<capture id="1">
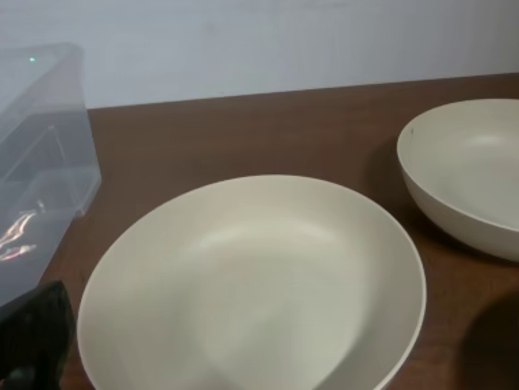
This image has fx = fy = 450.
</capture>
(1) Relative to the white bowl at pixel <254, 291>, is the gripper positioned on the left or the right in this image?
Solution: Right.
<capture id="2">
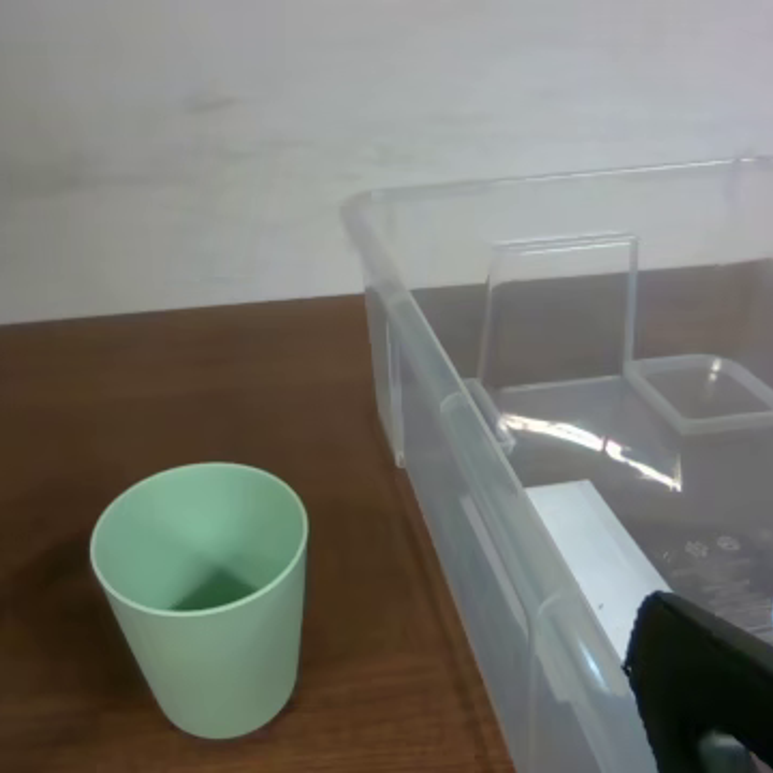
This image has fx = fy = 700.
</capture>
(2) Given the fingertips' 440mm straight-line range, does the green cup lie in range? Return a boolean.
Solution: True
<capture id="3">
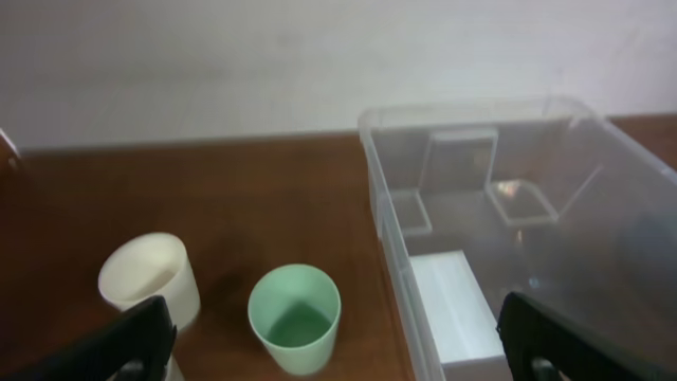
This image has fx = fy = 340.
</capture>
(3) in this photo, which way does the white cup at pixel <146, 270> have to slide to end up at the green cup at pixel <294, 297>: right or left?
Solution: Right.
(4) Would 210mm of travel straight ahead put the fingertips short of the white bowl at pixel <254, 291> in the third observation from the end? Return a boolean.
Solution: False
